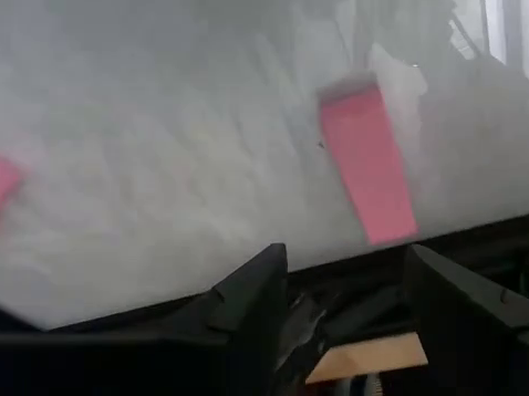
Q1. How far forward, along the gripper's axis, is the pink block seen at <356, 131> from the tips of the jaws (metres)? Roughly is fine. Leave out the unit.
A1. 0.06

